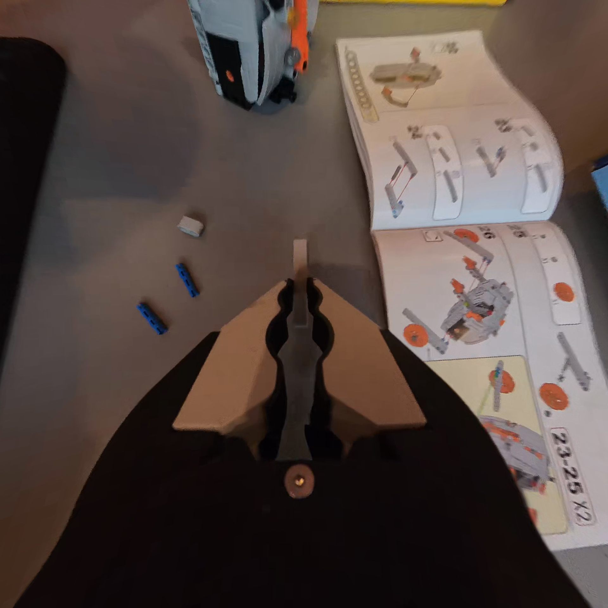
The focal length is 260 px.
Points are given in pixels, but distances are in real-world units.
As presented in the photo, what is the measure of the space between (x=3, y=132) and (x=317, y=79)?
222 mm

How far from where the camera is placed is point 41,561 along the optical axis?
4.98 inches

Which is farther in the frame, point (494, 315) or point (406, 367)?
point (494, 315)

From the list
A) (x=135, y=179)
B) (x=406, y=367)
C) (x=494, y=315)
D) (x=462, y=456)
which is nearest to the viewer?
(x=462, y=456)

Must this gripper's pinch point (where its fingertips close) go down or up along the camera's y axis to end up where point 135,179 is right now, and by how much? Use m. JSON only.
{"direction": "up", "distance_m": 0.075}

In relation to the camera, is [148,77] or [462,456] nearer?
[462,456]

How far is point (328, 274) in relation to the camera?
0.546ft

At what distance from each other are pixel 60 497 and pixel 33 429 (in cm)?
3.9

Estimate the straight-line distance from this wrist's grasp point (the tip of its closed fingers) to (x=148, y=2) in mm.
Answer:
295

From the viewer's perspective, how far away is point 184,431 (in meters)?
0.063

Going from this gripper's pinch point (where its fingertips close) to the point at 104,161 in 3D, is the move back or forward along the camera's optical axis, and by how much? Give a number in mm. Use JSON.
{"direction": "forward", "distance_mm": 30}

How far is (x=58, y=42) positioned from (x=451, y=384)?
394mm

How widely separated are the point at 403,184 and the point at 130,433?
18.1 centimetres

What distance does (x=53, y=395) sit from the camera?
145 millimetres

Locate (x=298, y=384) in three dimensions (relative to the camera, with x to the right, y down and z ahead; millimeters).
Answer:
(-3, 47, 149)

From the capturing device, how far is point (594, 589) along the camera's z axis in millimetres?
127

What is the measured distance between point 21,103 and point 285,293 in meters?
0.232

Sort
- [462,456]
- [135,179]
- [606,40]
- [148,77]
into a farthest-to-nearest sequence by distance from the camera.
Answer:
[606,40], [148,77], [135,179], [462,456]

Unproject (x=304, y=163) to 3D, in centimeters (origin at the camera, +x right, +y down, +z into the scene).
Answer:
(0.0, -10.3, 18.7)

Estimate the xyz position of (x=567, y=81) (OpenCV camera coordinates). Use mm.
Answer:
(219, -185, 212)

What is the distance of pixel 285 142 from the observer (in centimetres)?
19.2

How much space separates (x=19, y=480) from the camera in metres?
0.135

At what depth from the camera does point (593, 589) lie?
5.00 inches

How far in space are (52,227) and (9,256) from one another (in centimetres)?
2.9

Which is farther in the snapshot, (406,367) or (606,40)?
(606,40)

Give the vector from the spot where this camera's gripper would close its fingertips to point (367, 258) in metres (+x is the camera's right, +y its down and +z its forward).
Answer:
(0.044, -0.017, 0.017)

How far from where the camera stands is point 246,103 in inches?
7.56
